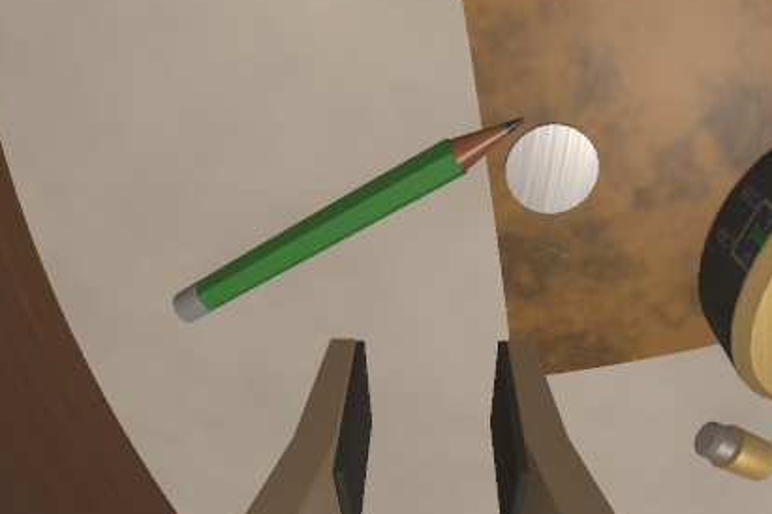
Find the left/right offset of the coin located at (551,167) relative to the tips of the gripper. Give it in centimeters. Number only. Positive means left.
Answer:
-3.2
Find the left/right offset of the pencil located at (340,220) relative to the tips of the gripper. Give it in centimeters. Number only. Use signs: + is left.
Answer:
+2.4
Find the left/right offset of the plug located at (737,451) relative to the tips of the gripper. Give it in centimeters. Number only. Positive means left.
Answer:
-11.8
Find the left/right offset of the point at (393,194) relative to the tips of the gripper. Give it in centimeters. Number only. Count left as positive.
Answer:
+1.0
In the image, to point at the plug located at (737,451), up or down for the end effector?
Answer:
down
What is the up/down distance the TCP must travel in the tool frame to align with the coin located at (551,167), in centimeters? Number only. Count down as positive.
Answer:
-2.1
